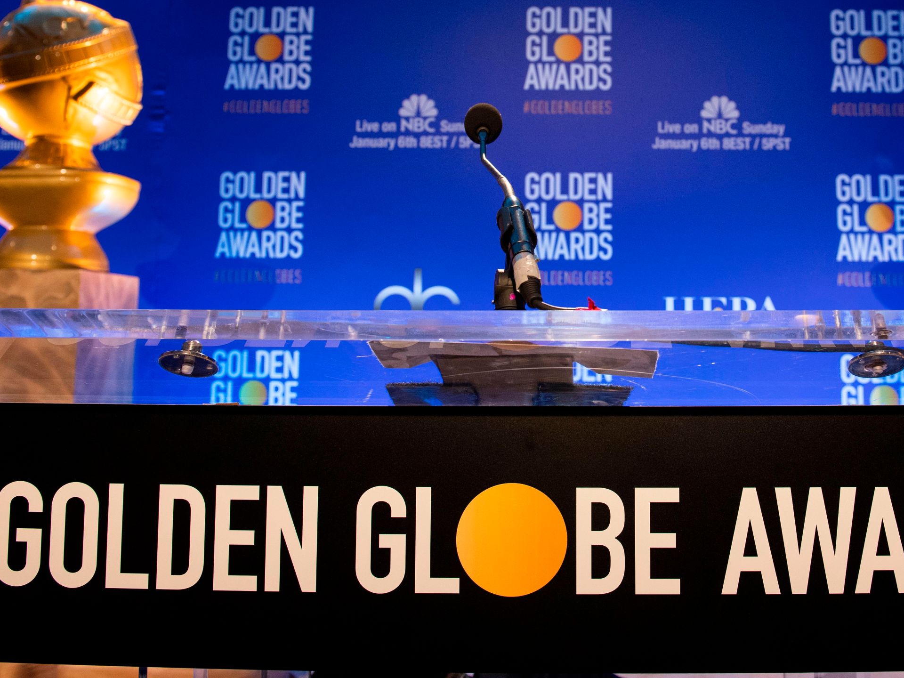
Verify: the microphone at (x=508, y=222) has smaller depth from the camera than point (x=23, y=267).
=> Yes
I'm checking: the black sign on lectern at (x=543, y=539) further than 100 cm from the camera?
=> No
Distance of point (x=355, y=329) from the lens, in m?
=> Maybe 0.579 m.
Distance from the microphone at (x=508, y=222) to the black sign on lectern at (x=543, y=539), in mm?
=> Roughly 328 mm.
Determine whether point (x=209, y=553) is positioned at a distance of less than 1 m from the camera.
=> Yes
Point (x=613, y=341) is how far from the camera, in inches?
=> About 22.8 in.
